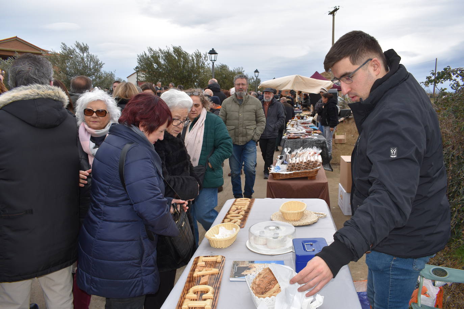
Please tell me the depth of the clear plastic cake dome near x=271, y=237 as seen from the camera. 1.97 m
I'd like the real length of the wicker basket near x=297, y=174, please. 0.48 m
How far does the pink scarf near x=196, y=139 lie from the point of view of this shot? 3.19 m
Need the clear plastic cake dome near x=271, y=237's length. 0.26 m
